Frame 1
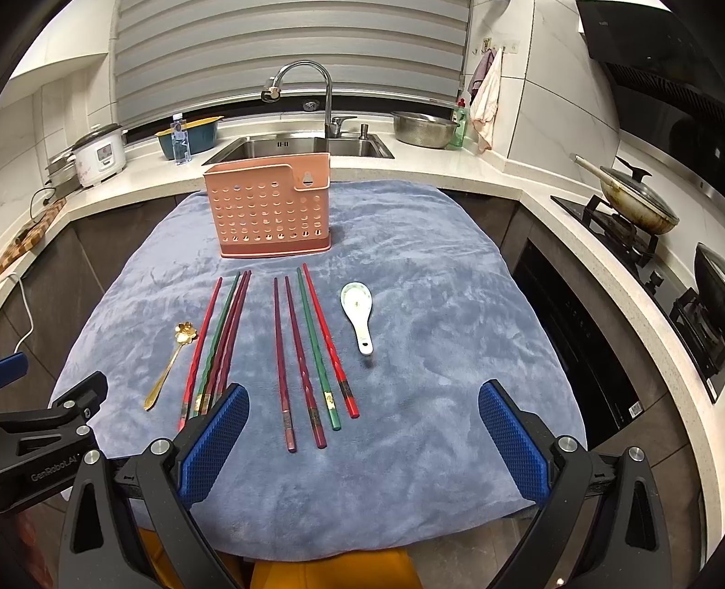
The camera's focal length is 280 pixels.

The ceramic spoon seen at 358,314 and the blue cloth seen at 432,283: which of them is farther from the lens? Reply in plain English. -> It's the blue cloth.
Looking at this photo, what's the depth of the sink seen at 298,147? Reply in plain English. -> The sink seen at 298,147 sits about 103.8 cm away.
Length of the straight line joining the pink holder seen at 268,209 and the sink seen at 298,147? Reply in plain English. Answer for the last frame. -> Close to 82.2 cm.
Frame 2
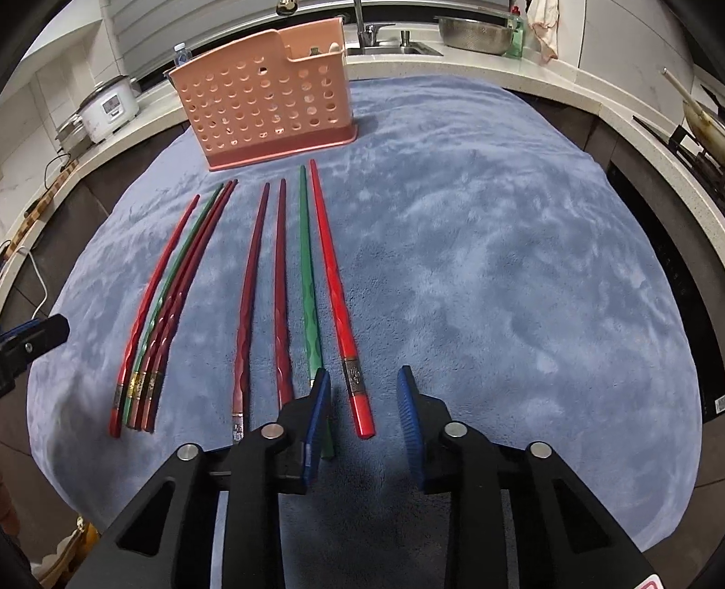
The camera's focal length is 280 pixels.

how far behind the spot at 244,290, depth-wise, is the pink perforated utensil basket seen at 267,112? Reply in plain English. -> Close to 6.5 cm.
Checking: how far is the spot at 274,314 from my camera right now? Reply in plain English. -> Estimated at 16.2 cm.
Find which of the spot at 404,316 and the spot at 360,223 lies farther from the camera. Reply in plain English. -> The spot at 360,223 sits farther back.
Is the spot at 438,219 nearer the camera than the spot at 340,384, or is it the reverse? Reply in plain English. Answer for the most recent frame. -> It's the spot at 340,384.
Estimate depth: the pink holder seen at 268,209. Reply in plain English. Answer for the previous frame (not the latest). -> The depth is 38.3 cm.
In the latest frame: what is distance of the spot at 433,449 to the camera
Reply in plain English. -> Looks like 7.0 cm.
